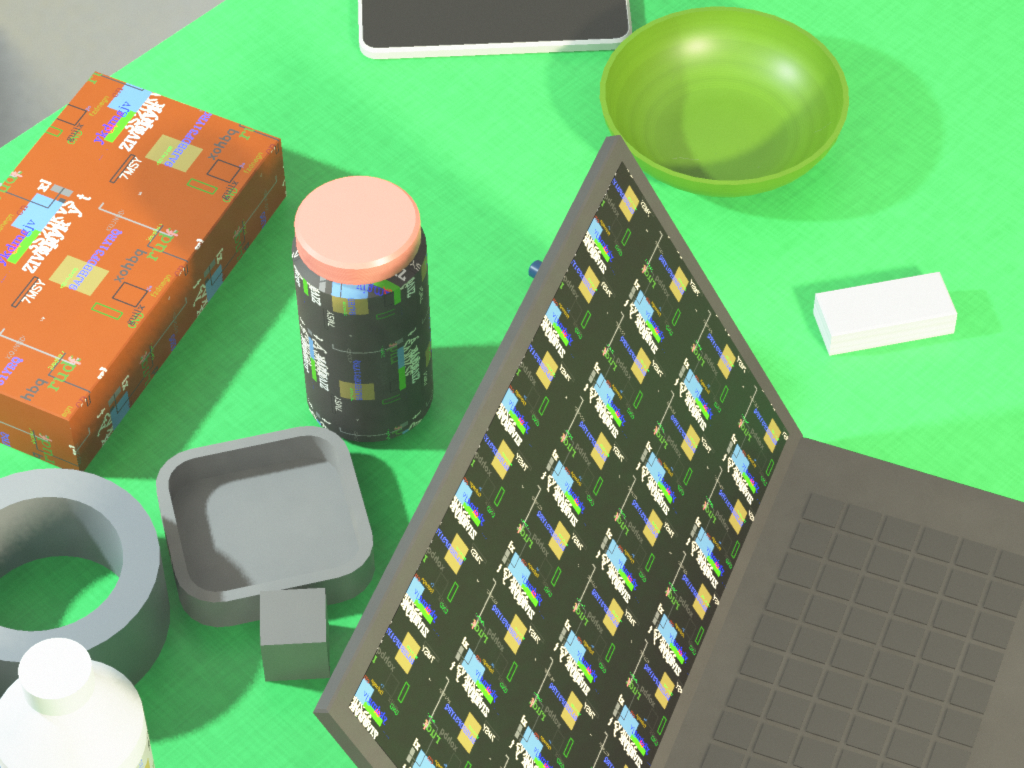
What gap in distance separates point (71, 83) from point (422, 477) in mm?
1519

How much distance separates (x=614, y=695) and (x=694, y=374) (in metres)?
0.163

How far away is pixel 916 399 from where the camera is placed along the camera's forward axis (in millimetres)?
1439

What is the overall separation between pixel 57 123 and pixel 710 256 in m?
0.350

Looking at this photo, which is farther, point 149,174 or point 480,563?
point 149,174

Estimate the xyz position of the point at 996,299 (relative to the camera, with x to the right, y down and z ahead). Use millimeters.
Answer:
(251, -44, 1480)

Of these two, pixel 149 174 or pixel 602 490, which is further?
pixel 149 174

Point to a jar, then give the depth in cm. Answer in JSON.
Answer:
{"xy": [363, 308], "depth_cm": 133.8}

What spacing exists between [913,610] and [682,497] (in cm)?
12.5

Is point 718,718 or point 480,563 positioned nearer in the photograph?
point 480,563

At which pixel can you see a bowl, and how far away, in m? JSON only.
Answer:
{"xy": [724, 100], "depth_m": 1.566}

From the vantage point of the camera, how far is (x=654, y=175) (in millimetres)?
1498

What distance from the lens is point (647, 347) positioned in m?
1.303

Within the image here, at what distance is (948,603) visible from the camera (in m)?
1.346

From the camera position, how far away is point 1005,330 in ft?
4.814

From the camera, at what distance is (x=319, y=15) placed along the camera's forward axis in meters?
1.616

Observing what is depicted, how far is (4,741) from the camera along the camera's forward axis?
120.1 centimetres

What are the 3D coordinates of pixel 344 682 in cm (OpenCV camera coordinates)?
(-6.5, 11.6, 111.5)

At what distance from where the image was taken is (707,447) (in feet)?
4.393
